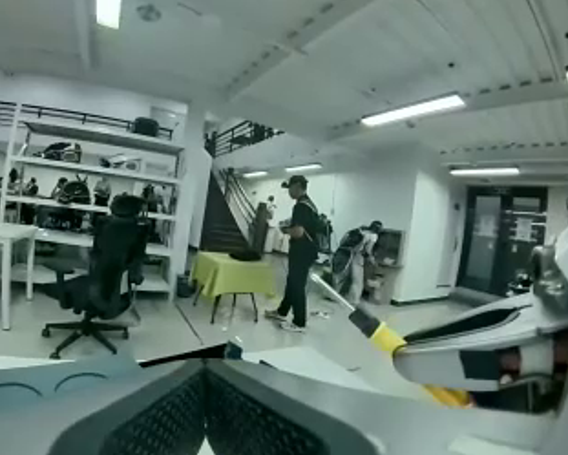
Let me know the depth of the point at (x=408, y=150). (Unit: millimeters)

roughly 5010 millimeters

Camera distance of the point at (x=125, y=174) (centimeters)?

roughly 257.6 centimeters

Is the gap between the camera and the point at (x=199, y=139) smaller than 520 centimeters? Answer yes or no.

yes

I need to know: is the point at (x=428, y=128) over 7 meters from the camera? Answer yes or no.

no

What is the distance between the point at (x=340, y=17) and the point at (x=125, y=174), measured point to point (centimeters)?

roughly 251.5 centimeters

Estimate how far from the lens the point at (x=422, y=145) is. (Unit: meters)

roughly 4.958 meters

